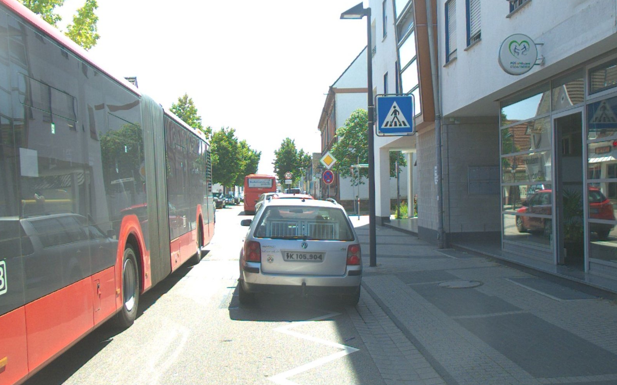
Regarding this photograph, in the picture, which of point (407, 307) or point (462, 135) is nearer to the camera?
point (407, 307)

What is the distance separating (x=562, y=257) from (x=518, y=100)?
4.01 metres

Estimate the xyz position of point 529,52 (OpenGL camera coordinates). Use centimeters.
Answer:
(340, 205, -966)

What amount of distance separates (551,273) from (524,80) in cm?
317

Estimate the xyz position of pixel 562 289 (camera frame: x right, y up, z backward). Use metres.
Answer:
(3.66, -1.33, -9.06)

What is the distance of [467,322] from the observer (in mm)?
7417

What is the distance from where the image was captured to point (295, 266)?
26.2 ft

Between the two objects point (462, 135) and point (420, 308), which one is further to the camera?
point (462, 135)

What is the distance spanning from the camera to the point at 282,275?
7.97m

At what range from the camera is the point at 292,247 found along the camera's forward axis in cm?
801

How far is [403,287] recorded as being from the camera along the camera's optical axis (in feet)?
33.3

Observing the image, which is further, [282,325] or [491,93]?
[491,93]

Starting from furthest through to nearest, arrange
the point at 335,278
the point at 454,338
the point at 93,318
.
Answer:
the point at 335,278 > the point at 454,338 > the point at 93,318

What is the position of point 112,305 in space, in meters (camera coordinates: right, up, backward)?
(-2.01, -1.11, -6.40)

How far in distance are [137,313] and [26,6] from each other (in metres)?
4.03

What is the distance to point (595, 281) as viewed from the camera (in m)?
8.62

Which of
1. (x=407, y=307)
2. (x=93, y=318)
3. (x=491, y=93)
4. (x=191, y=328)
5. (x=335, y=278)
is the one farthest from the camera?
(x=491, y=93)

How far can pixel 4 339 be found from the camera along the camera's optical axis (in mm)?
3901

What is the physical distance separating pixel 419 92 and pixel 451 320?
9.55 meters

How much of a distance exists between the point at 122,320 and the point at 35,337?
3161mm

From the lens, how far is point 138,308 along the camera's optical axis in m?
7.68

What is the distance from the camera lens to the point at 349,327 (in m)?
7.46

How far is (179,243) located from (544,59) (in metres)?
6.60
